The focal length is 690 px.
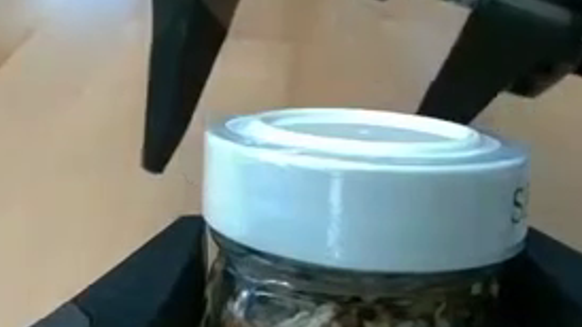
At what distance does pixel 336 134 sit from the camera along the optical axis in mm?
96

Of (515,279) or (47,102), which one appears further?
(47,102)

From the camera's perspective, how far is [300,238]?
7.7cm

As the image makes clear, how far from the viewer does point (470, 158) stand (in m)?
0.079

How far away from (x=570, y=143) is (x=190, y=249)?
241 mm

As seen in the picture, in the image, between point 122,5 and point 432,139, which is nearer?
point 432,139

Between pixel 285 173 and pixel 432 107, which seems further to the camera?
pixel 432 107

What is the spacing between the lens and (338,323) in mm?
78

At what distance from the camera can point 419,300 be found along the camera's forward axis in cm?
7.9

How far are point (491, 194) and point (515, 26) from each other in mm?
102

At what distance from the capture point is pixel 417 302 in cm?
7.9

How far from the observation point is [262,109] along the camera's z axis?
0.306 meters

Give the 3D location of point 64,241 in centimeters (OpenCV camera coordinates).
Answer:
(-7.7, 2.6, 23.2)

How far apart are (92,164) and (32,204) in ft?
0.100

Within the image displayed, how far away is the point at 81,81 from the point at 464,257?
0.899ft

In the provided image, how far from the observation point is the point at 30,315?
0.673 ft

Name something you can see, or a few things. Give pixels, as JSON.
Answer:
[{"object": "clear white-capped spice jar", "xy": [364, 270]}]

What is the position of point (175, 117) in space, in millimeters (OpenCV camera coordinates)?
(-34, -13, 199)
